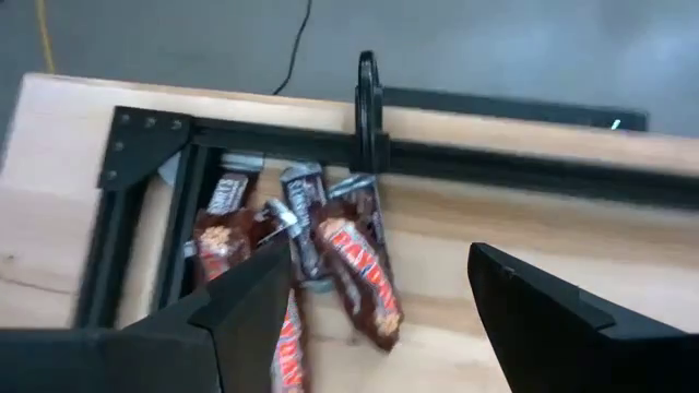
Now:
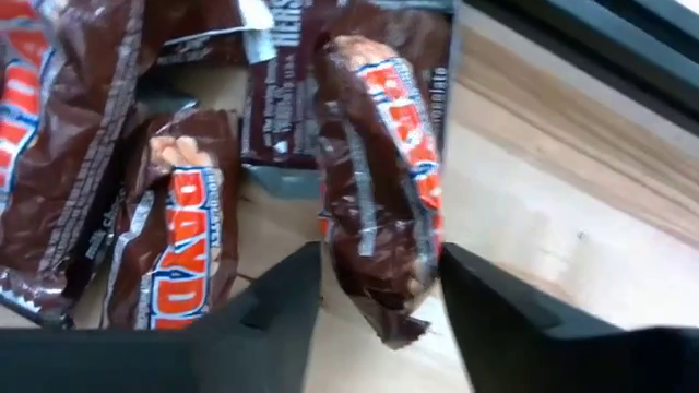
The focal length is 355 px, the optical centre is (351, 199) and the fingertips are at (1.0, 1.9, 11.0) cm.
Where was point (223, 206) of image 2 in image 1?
[296, 305]
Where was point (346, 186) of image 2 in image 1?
[342, 283]
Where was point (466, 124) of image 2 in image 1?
[403, 230]
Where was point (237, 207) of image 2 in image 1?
[302, 304]
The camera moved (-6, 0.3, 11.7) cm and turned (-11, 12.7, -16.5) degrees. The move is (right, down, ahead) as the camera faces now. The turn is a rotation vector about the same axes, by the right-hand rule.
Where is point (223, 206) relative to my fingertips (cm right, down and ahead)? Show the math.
In image 1: (296, 305)
Lens distortion: small, but there's too little parallax to triangulate reliably
Depth ≈ 9.8 cm
Right of the camera = (x - centre x) * depth / focal length = (223 - 351) * 9.8 / 355 = -3.5 cm
Down from the camera = (y - centre y) * depth / focal length = (206 - 199) * 9.8 / 355 = 0.2 cm
From the fingertips = (right, down, depth) - fingertips = (-3.5, 0.2, 9.8) - (1.0, 1.9, 11.0) = (-4.5, -1.7, -1.2) cm
Between the fingers? no
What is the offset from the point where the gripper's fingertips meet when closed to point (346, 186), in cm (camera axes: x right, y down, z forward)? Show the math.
In image 1: (342, 283)
Lens distortion: small
With the camera's turn undone = (342, 283) rotated by (11, -12.7, 16.5) degrees = (249, 198)
Parallax in x = 249 - 346 = -97 px
Pixels from centre = 249 - 351 = -102 px
Depth = (focal length * move right - pixels from centre * move ahead) / parallax = (355 * (-6) - (-102) * 11.7) / (-97) = (-2130 - (-1193.4)) / (-97) = -936.6 / (-97) = 9.7 cm
Right of the camera = (x - centre x) * depth / focal length = (346 - 351) * 9.7 / 355 = -0.1 cm
Down from the camera = (y - centre y) * depth / focal length = (186 - 199) * 9.7 / 355 = -0.4 cm
From the fingertips = (right, down, depth) - fingertips = (-0.1, -0.4, 9.7) - (1.0, 1.9, 11.0) = (-1.1, -2.3, -1.3) cm
Between the fingers? no
